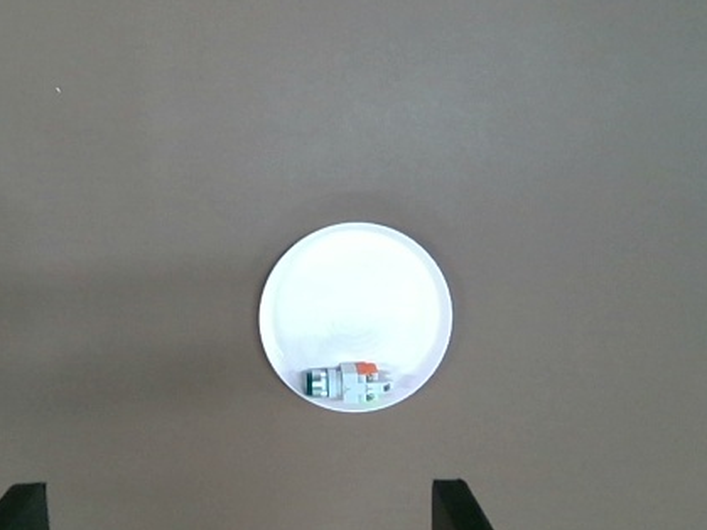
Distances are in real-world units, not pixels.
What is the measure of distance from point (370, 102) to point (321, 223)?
125 mm

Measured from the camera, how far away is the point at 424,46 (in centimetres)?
62.3

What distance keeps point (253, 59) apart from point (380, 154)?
0.150 m

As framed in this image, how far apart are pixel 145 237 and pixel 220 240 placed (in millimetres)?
72

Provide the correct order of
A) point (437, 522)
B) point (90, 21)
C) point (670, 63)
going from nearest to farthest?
point (437, 522)
point (90, 21)
point (670, 63)

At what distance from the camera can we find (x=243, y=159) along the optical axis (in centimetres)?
61.8

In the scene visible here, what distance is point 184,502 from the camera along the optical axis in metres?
0.654

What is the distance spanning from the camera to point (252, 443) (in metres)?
0.653

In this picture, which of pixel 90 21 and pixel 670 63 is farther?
pixel 670 63

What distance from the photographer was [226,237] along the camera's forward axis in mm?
626

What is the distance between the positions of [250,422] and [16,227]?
0.988 ft

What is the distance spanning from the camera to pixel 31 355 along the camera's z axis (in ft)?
2.032

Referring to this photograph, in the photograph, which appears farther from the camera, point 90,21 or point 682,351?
point 682,351

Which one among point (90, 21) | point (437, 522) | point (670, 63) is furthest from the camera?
point (670, 63)

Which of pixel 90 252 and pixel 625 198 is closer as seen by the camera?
pixel 90 252

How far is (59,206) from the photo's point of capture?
605 millimetres

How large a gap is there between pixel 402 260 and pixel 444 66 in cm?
18.9

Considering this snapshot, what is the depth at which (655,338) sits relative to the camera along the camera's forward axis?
2.238 ft

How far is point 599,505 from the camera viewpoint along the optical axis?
69.9 cm

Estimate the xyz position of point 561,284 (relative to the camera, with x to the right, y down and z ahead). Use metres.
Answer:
(0.202, 0.019, 0.665)

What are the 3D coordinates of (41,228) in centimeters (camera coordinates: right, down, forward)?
(-30.4, -3.5, 60.6)

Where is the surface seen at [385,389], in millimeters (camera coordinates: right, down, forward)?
(29, 117, 625)

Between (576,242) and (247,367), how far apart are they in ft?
1.132
